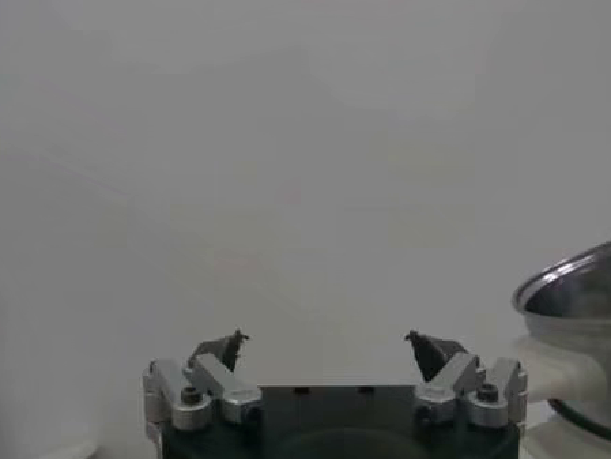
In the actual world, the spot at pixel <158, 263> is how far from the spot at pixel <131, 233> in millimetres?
Close to 60 millimeters.

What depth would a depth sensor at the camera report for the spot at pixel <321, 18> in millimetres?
I'd say 655 millimeters.

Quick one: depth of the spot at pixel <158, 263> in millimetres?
I'd estimate 662 millimeters.

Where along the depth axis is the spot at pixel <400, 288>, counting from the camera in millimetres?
Roughly 653 millimeters.

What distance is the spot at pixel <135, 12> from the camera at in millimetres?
Approximately 662 millimeters.

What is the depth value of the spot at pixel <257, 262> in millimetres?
Roughly 658 millimeters from the viewpoint.

